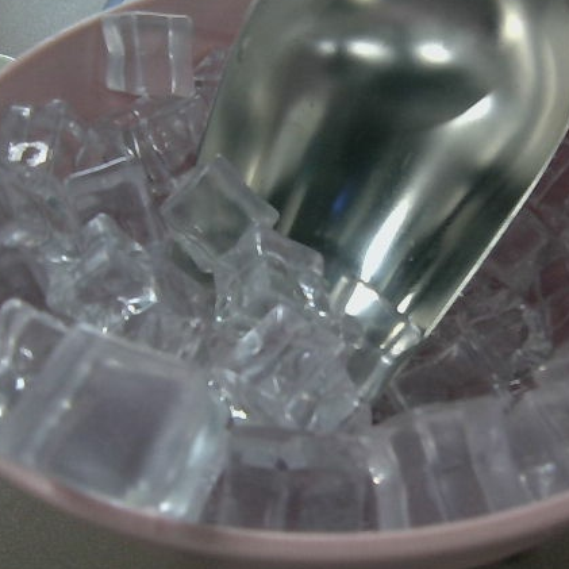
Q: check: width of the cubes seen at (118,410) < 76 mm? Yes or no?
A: yes
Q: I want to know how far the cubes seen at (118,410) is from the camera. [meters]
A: 0.093
